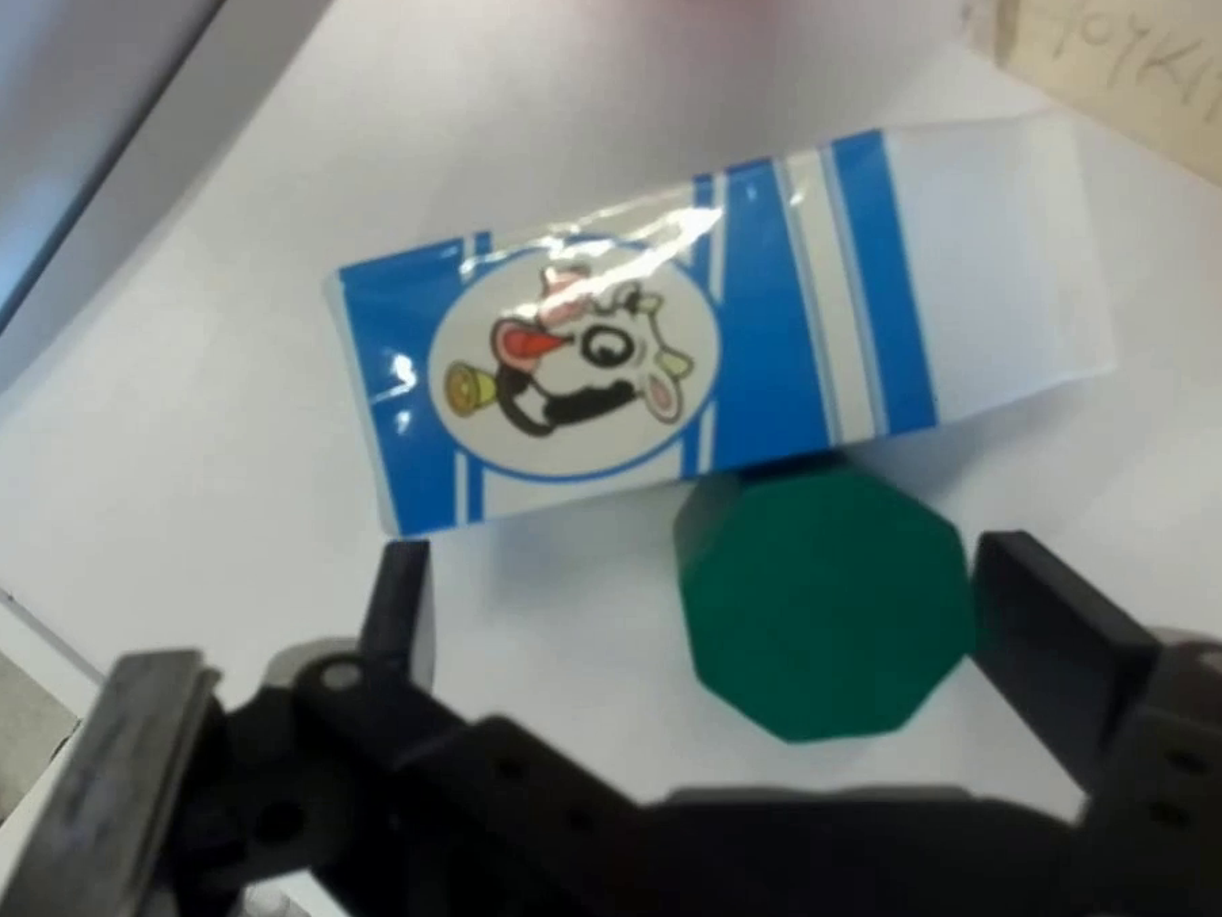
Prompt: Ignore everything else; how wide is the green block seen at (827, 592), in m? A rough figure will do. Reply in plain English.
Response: Side to side, the width of the green block seen at (827, 592) is about 0.04 m.

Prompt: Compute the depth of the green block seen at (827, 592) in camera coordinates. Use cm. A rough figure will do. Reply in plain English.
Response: In camera coordinates, the green block seen at (827, 592) has a depth of 13 cm.

